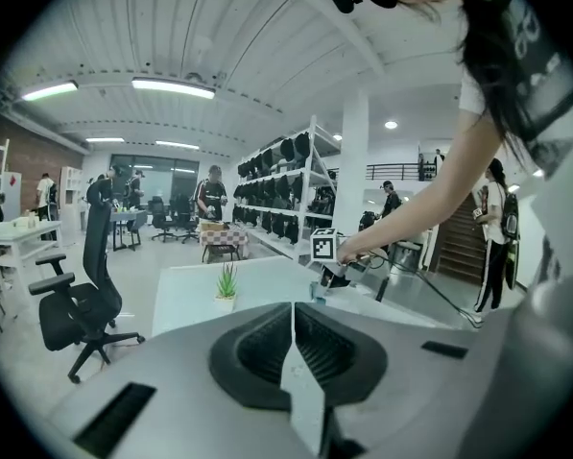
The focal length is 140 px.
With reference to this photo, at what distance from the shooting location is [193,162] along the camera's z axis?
14.484ft

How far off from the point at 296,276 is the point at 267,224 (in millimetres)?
1185

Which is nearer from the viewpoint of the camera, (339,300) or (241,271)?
(339,300)

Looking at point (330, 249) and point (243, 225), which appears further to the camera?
point (243, 225)

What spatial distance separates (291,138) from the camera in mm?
1426

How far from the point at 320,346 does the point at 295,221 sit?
52.98 inches

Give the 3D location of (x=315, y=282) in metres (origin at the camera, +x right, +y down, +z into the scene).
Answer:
(0.104, 0.194, 0.502)

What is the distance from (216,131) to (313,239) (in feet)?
14.329

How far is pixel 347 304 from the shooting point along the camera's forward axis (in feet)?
1.441

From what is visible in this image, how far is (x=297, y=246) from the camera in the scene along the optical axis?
1415mm

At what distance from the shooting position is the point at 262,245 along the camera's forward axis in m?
3.294

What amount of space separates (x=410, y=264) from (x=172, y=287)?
11.633ft

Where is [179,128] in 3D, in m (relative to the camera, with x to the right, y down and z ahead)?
(-2.805, -2.647, 2.842)

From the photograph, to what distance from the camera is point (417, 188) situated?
182.18 inches

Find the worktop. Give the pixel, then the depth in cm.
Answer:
(182, 300), 35.2 cm

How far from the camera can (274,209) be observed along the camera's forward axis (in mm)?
1730

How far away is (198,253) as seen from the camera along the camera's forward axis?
101.10 inches

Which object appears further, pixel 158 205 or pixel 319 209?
pixel 158 205
